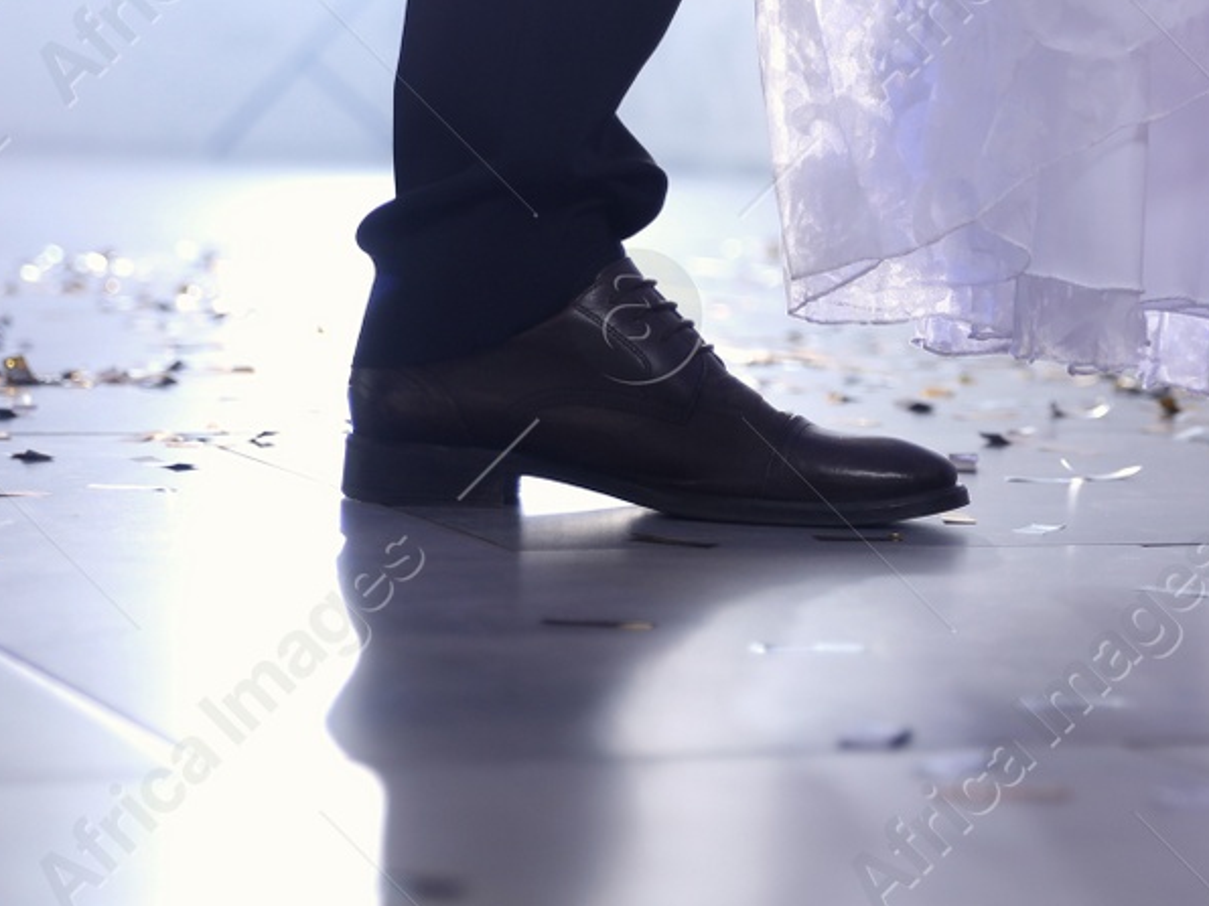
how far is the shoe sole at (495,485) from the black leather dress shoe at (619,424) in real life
About 0.09 metres.
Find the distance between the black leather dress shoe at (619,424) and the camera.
About 1.72 metres.
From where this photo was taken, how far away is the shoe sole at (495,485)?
About 1.76 metres.
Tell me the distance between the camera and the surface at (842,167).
About 1.79 metres.
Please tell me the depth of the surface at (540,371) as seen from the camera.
About 1.73 metres.
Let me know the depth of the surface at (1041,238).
About 1.81 metres.
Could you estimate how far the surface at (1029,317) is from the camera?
About 1.88 metres.
